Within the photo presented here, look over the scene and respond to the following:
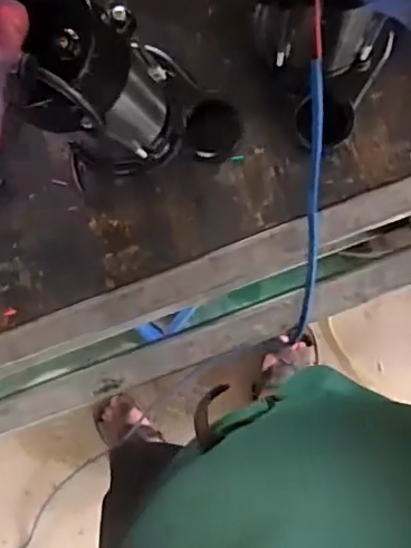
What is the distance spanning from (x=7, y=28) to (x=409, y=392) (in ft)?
4.190

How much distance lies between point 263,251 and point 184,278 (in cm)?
8.4

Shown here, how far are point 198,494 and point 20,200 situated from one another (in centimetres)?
39.4

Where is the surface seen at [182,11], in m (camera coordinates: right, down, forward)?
(-0.025, -0.275, 0.651)

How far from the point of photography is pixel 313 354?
1.395 meters

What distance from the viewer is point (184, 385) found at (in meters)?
1.436

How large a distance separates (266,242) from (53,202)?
224mm

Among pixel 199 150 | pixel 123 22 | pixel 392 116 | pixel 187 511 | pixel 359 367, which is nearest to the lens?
pixel 187 511

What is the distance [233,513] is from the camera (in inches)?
13.08

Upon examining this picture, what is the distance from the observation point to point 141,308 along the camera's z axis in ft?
2.073

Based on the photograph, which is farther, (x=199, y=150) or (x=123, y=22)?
(x=199, y=150)

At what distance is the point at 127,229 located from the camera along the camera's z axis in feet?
2.105

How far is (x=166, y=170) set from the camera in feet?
2.081

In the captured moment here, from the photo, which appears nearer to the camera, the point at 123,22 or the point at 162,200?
the point at 123,22

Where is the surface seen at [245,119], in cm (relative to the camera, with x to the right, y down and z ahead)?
(3.8, -15.6, 63.5)

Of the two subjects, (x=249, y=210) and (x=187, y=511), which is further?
(x=249, y=210)

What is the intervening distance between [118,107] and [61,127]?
0.121 meters

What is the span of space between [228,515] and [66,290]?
1.209 ft

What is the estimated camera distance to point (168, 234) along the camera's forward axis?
636 millimetres

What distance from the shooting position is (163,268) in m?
0.634

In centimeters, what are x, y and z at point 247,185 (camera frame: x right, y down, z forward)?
(4.1, -9.0, 63.8)

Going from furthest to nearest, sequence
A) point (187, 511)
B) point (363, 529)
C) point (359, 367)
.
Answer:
point (359, 367)
point (187, 511)
point (363, 529)

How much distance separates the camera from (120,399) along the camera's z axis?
138.1 cm
